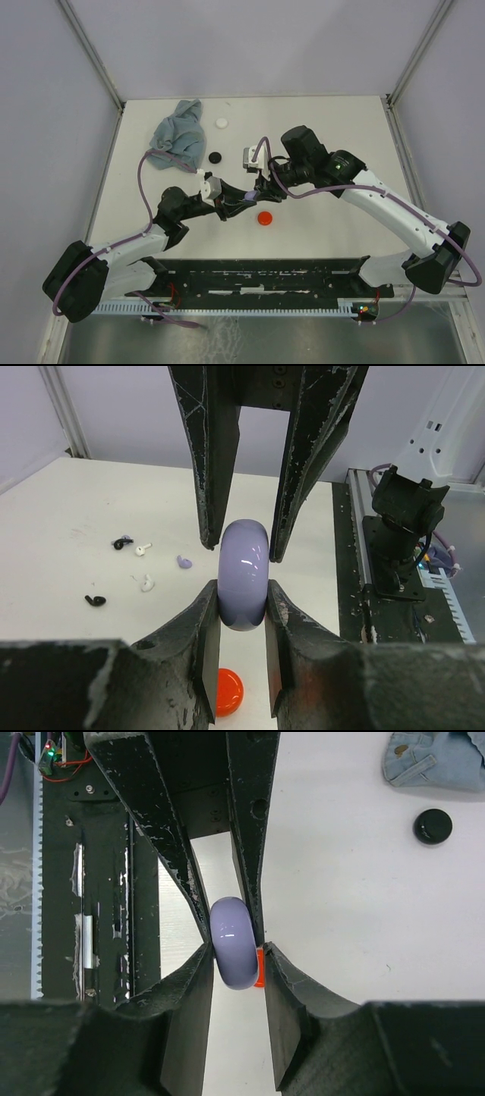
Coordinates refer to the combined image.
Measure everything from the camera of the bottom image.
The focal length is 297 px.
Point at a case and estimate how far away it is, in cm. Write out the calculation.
Location: (233, 940)
Endpoints: (224, 898), (243, 989)
Apparent size = √((243 − 224)² + (989 − 898)²) = 93 px
Real size ≈ 4.8 cm
Depth = focal length × real size / apparent size = 297 × 4.8 / 93 = 15.3 cm
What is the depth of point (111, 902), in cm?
39.4
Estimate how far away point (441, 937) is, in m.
0.40
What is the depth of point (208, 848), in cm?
40.4
